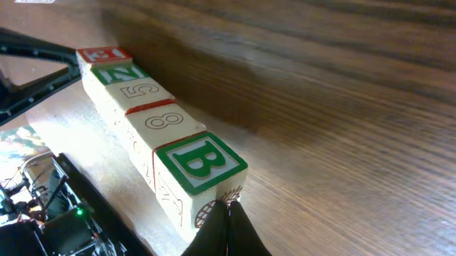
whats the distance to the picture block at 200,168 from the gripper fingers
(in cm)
2.1
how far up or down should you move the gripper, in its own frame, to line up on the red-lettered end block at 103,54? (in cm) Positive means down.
-5.1
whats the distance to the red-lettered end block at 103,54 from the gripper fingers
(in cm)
14.0
